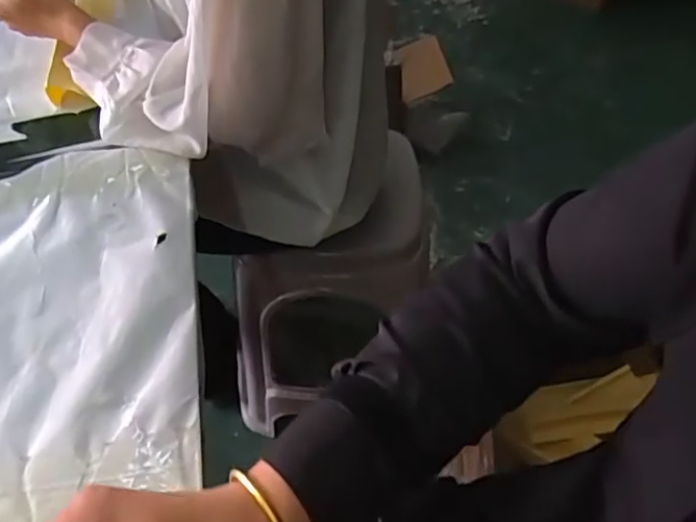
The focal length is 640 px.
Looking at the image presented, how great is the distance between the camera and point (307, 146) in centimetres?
66.2

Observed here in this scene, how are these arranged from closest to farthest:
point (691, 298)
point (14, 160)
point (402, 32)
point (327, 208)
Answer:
point (691, 298)
point (14, 160)
point (327, 208)
point (402, 32)

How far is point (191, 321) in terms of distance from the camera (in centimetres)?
45.8

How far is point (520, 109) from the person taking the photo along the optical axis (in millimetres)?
1810

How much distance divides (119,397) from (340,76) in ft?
1.273

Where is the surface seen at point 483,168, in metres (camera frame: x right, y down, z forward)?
(0.336, -0.236, 1.662)

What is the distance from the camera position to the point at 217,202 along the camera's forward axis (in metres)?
0.751

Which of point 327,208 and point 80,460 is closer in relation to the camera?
point 80,460

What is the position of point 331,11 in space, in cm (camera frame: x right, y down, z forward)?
(-1.6, -23.3, 59.2)

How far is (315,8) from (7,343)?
37.9 cm

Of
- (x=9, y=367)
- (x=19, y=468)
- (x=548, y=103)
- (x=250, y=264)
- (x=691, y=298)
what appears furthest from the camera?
(x=548, y=103)

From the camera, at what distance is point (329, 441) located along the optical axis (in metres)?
0.323

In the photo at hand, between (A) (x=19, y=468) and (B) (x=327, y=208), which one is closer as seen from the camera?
(A) (x=19, y=468)

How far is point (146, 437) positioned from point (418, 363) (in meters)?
0.183

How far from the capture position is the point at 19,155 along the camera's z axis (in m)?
0.591

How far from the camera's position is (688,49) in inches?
71.15

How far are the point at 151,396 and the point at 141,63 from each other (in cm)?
32.3

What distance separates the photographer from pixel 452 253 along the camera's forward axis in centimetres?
146.1

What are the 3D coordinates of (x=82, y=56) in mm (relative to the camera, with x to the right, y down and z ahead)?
(-254, -196, 581)

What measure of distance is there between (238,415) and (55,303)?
0.804m

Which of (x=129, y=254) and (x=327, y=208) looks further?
(x=327, y=208)

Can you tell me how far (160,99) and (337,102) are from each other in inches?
7.38

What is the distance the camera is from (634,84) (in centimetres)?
177.3
